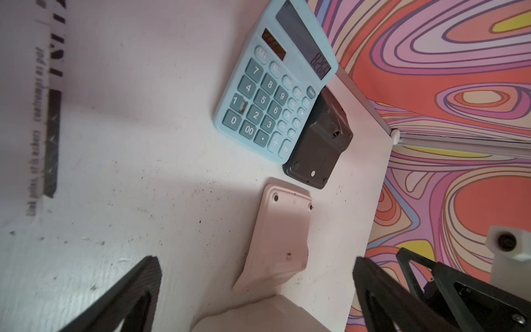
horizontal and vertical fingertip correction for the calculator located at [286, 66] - right by 22mm, then up by 85mm
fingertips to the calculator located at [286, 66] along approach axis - 169mm
